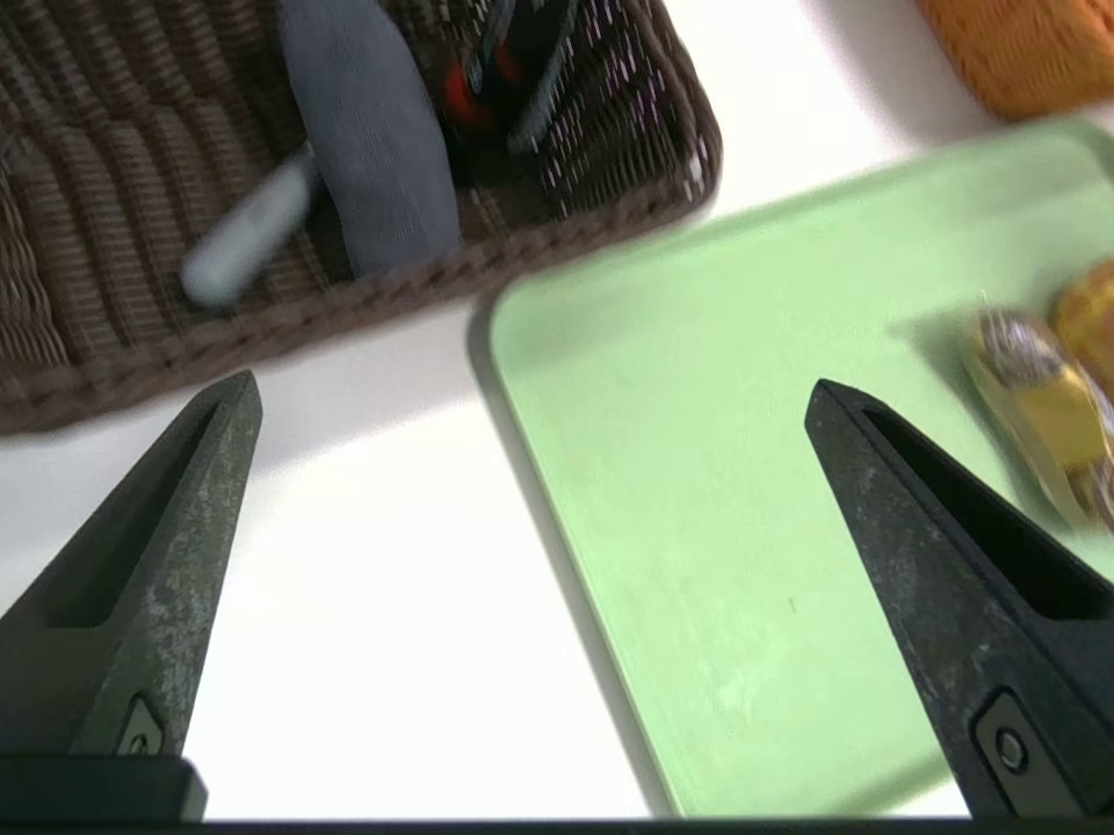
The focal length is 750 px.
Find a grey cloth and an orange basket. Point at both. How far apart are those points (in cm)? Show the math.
Grey cloth: at (353, 71), depth ≈ 29.3 cm
Orange basket: at (1049, 56), depth ≈ 36.0 cm
Gap in the image plane ≈ 33.0 cm
Depth gap = 36.0 - 29.3 = 6.7 cm
Total distance = sqrt(gap in the image plane^2 + depth gap^2) = sqrt(33.0^2 + 6.7^2) = 33.7 cm
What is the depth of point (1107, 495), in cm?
32.7
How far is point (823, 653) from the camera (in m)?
0.326
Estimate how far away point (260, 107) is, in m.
0.360
